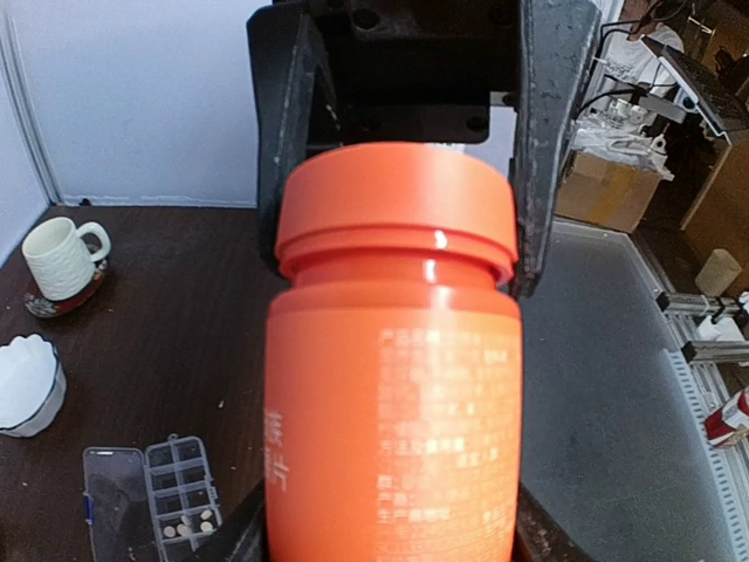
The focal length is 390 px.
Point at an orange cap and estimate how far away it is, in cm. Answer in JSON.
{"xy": [378, 184], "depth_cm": 6.2}
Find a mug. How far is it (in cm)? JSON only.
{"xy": [61, 260], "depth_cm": 41.6}
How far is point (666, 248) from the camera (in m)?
2.104
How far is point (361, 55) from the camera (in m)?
0.115
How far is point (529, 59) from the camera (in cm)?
7.7
